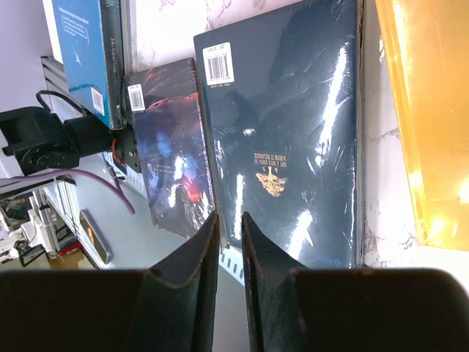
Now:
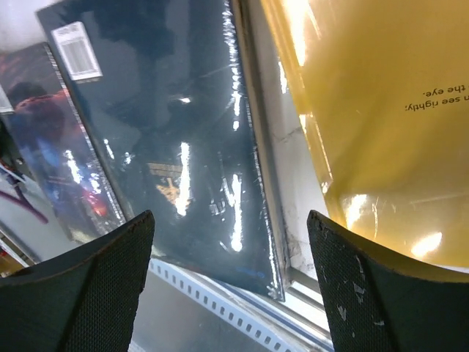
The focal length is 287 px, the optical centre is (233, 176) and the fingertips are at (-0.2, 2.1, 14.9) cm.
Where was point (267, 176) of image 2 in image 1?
[359, 170]
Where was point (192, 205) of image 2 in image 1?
[285, 192]
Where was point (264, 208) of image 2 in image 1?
[353, 196]
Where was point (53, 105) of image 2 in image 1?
[181, 105]
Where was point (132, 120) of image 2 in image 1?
[249, 116]
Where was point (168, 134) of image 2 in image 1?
[279, 128]
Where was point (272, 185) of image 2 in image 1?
[361, 179]
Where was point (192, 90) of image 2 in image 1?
[309, 93]
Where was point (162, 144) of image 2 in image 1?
[271, 136]
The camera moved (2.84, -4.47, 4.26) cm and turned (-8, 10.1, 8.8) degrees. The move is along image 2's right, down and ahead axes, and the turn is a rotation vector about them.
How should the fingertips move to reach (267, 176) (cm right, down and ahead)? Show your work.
Match in image 1: (359, 170)
Lens distortion: small
With the camera's turn undone = (359, 170) rotated by (8, -10.1, -8.8) degrees = (299, 116)
Parallax in y = 116 − 176 = -60 px
Pixels from centre = 116 − 176 = -60 px
Depth = (focal length × move down − pixels from centre × move ahead) ÷ parallax = (287 × (-4.47) − (-60) × 4.26) ÷ (-60) = (-1282.89 − (-255.6)) ÷ (-60) = -1027.29 ÷ (-60) = 17.1 cm
Right of the camera = (x − centre x) × depth ÷ focal length = (267 − 233) × 17.1 ÷ 287 = 2.0 cm
Down from the camera = (y − centre y) × depth ÷ focal length = (176 − 176) × 17.1 ÷ 287 = 0.0 cm
Offset = (right, down, depth) − fingertips = (2.0, 0.0, 17.1) − (-0.2, 2.1, 14.9) = (2.2, -2.1, 2.2) cm
Is that point where the fingertips would close? no
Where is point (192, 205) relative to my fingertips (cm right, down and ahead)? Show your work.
Match in image 1: (285, 192)
Lens distortion: small
With the camera's turn undone = (285, 192) rotated by (8, -10.1, -8.8) degrees = (233, 148)
Parallax in y = 148 − 205 = -57 px
Pixels from centre = 148 − 176 = -28 px
Depth = (focal length × move down − pixels from centre × move ahead) ÷ parallax = (287 × (-4.47) − (-28) × 4.26) ÷ (-57) = (-1282.89 − (-119.28)) ÷ (-57) = -1163.61 ÷ (-57) = 20.4 cm
Right of the camera = (x − centre x) × depth ÷ focal length = (192 − 233) × 20.4 ÷ 287 = -2.9 cm
Down from the camera = (y − centre y) × depth ÷ focal length = (205 − 176) × 20.4 ÷ 287 = 2.1 cm
Offset = (right, down, depth) − fingertips = (-2.9, 2.1, 20.4) − (-0.2, 2.1, 14.9) = (-2.7, 0.0, 5.5) cm
Is that point where the fingertips would close? no
